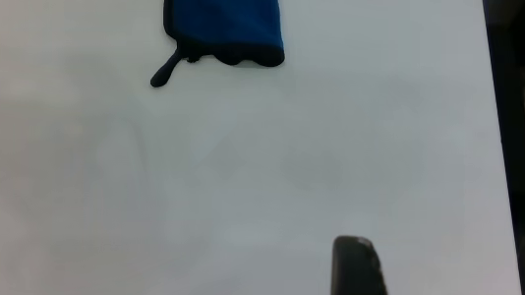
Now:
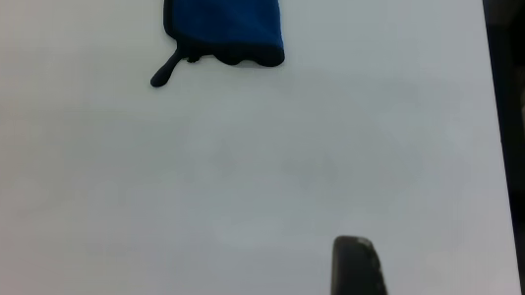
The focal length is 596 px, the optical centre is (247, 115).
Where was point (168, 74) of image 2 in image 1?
[168, 74]
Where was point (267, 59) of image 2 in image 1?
[267, 59]
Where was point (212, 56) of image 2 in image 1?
[212, 56]
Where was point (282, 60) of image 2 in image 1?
[282, 60]
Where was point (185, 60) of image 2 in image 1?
[185, 60]
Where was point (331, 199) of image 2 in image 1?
[332, 198]
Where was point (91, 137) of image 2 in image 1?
[91, 137]
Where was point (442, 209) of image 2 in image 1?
[443, 209]
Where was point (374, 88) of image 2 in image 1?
[374, 88]
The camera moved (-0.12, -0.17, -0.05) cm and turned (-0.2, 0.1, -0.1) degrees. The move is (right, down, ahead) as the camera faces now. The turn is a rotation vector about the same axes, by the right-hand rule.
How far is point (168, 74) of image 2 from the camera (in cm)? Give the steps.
Same point in image 1: (168, 74)
Lens distortion: small
With the camera's turn undone = (168, 74) rotated by (0.2, -0.1, 0.1) degrees = (167, 72)
Disparity in y = 72 - 74 = -2 px, too small to triangulate
Depth: about 54.9 cm
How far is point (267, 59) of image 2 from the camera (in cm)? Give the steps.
Same point in image 1: (267, 59)
Lens distortion: small
With the camera's turn undone = (267, 59) rotated by (0.2, -0.1, 0.1) degrees = (266, 57)
Disparity in y = 57 - 59 = -2 px, too small to triangulate
Depth: about 55.8 cm
